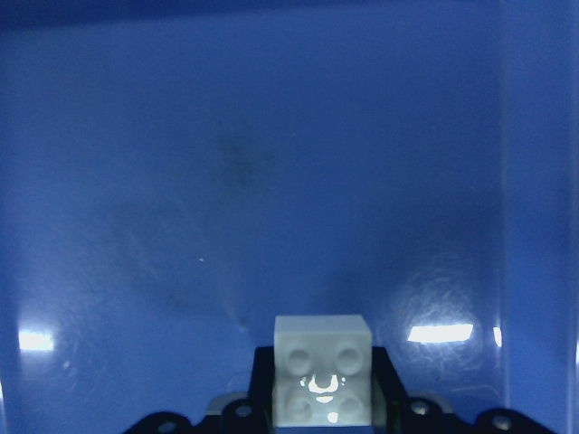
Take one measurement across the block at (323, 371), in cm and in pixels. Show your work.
True size ≈ 3.1 cm
Edges: (275, 371), (370, 371)
Apparent size = 370 - 275 = 95 px
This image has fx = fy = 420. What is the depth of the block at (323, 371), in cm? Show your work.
Distance = focal length · true size / apparent size = 420 · 3.1 / 95 = 13.7 cm
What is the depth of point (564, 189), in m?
0.15
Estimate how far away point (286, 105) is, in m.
0.16
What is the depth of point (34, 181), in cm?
16.9
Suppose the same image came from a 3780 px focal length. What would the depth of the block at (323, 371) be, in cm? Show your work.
Distance = focal length · true size / apparent size = 3780 · 3.1 / 95 = 123.3 cm
